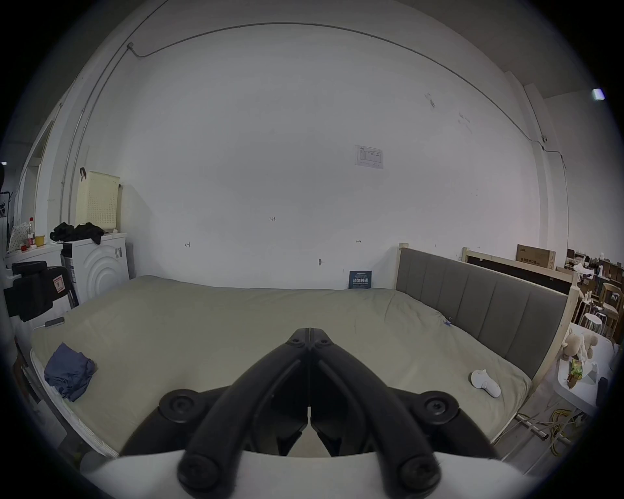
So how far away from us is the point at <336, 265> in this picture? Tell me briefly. 1.30 m or so.
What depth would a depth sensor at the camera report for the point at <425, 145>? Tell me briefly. Roughly 1.25 m from the viewpoint.
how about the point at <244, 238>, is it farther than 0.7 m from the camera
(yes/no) yes
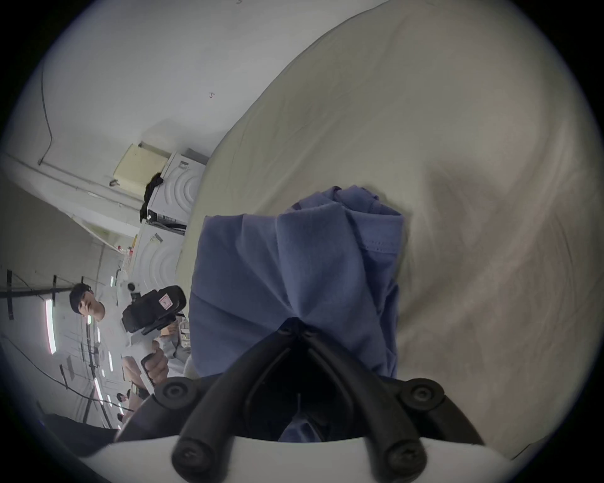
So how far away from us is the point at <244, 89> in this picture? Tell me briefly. 0.79 m or so.
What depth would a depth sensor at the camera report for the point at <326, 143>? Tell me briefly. Roughly 0.16 m from the viewpoint.
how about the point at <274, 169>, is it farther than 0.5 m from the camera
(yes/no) no
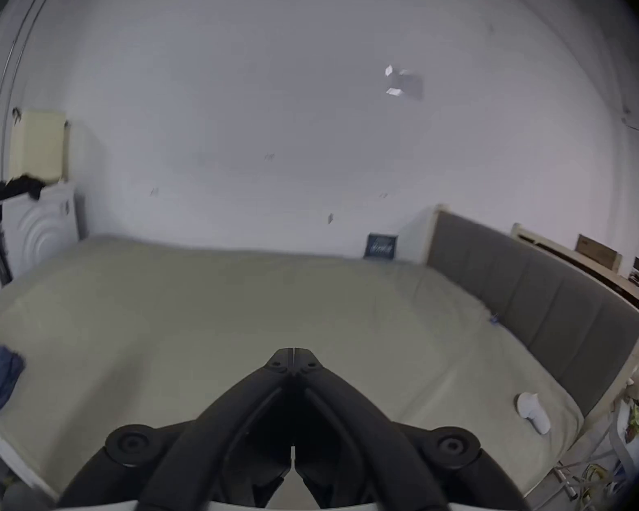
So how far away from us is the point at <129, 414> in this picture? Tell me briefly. 0.25 m or so.
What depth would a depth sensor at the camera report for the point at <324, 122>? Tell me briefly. Roughly 1.01 m from the viewpoint.
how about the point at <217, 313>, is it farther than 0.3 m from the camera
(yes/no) yes
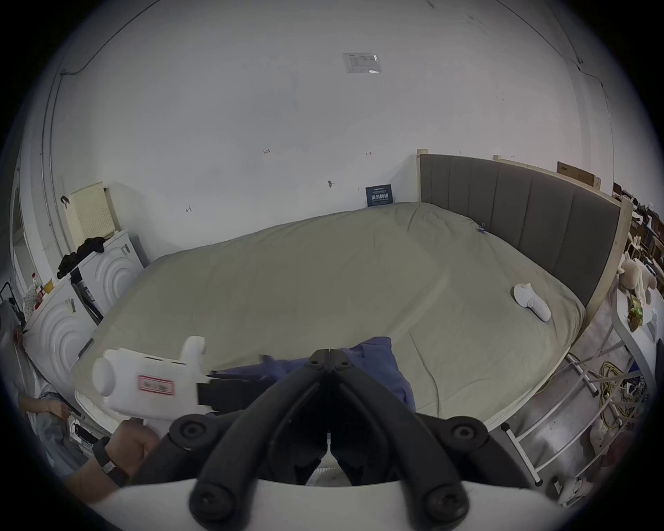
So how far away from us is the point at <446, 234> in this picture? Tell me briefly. 0.67 m or so.
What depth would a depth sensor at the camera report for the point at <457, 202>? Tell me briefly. Roughly 0.78 m from the viewpoint.
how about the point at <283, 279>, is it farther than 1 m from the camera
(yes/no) no
